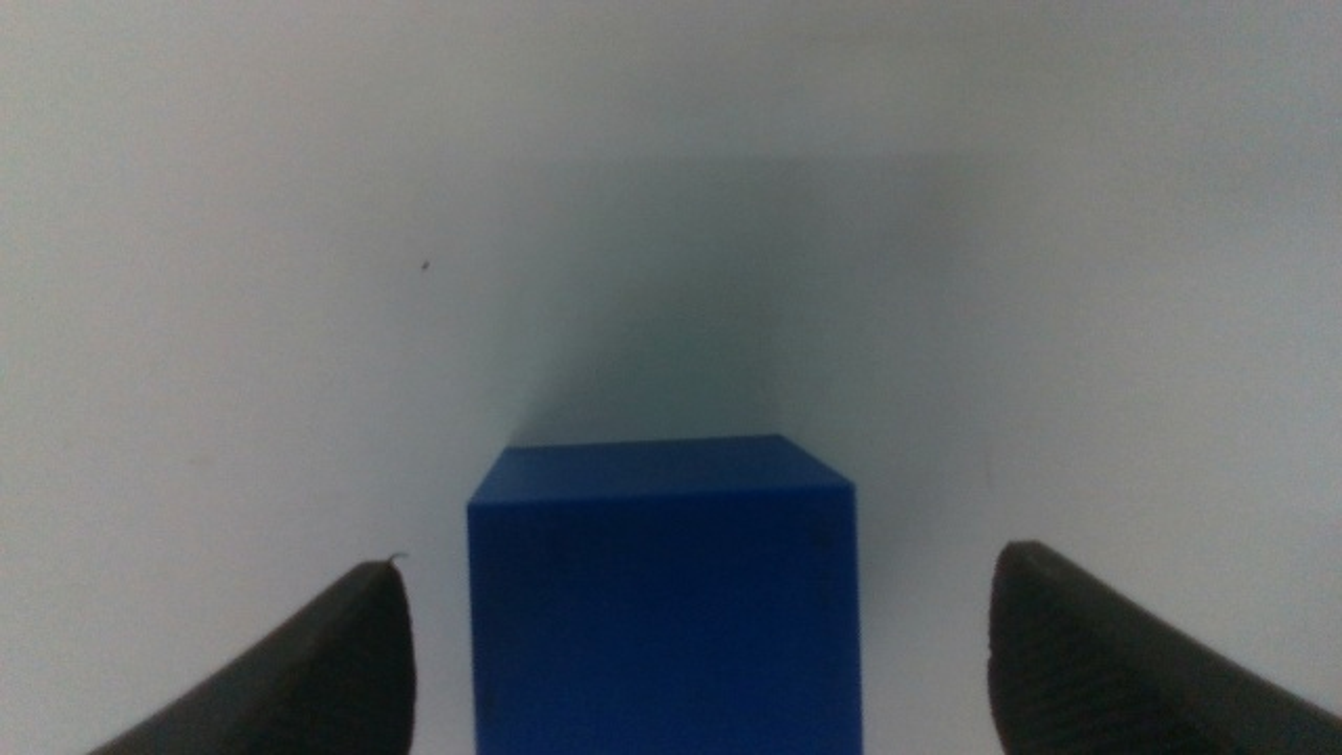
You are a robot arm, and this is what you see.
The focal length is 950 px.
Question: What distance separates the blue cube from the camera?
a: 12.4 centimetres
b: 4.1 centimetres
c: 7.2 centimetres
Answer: a

